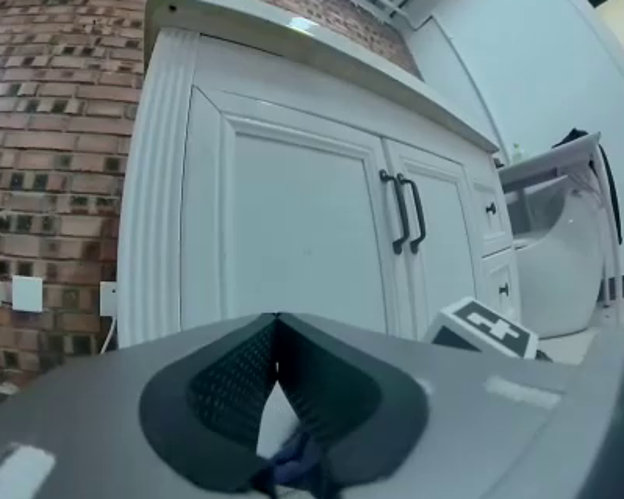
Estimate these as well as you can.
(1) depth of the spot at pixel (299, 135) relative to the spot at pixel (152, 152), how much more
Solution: 4 in.
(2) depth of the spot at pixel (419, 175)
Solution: 15 in.
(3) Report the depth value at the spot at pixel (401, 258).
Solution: 13 in.
